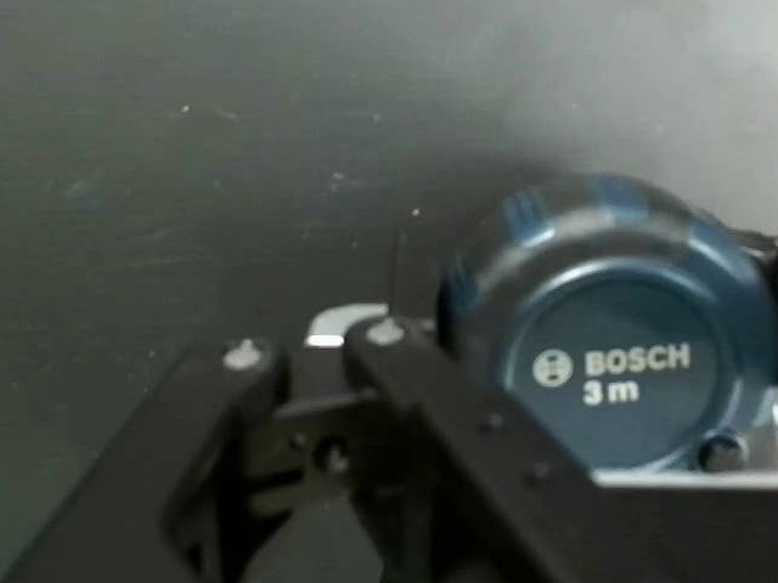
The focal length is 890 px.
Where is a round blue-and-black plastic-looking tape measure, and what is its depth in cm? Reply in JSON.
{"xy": [613, 329], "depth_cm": 14.9}
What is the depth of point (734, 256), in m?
0.15
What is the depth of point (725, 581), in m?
0.08
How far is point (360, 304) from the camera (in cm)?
19.9
